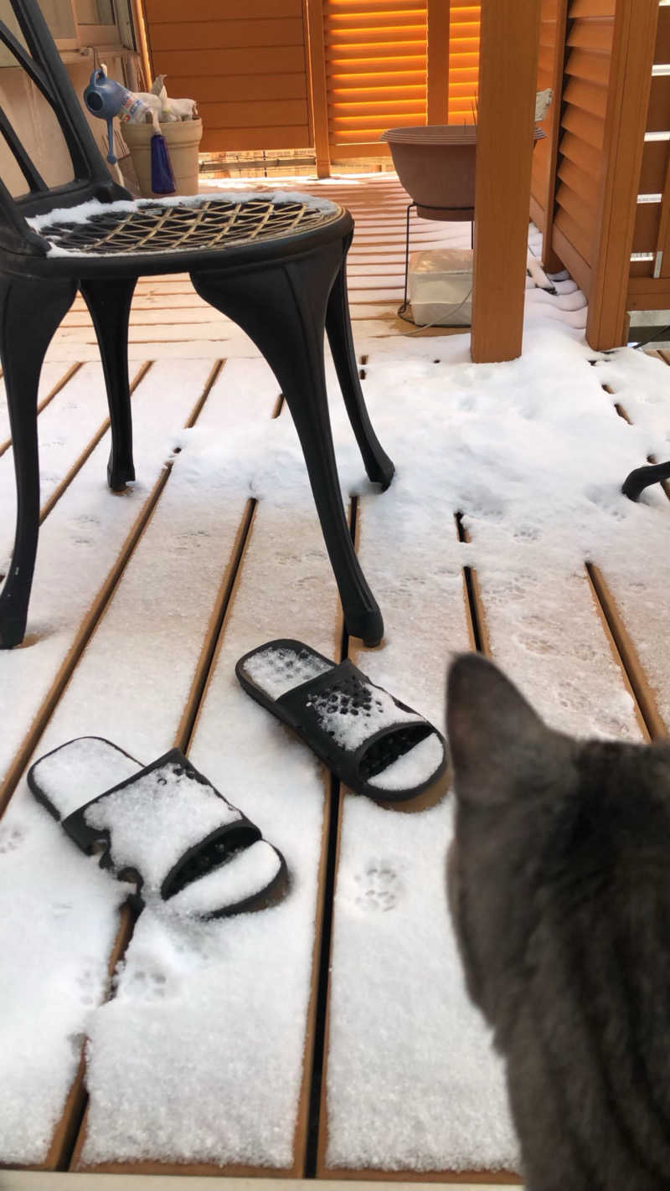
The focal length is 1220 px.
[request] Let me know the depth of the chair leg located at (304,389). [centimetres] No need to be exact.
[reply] 132
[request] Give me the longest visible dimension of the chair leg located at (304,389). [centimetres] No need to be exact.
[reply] 42
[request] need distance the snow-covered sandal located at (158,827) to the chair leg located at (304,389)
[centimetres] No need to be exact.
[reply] 49
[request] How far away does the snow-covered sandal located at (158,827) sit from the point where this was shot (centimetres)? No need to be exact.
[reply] 119
